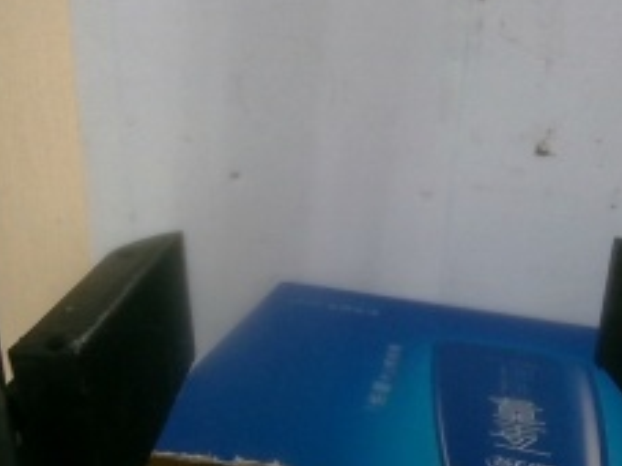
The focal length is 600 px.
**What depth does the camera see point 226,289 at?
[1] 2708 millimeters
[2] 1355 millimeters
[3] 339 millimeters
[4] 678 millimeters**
3

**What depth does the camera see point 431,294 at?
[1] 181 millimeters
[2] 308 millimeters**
2

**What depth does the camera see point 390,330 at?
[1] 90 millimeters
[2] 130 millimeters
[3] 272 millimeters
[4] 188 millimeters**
3

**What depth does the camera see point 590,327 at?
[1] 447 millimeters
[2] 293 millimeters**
2

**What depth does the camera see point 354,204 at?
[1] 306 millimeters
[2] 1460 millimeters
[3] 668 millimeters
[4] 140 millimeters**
1

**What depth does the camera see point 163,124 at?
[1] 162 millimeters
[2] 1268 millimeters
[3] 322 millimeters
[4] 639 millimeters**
3

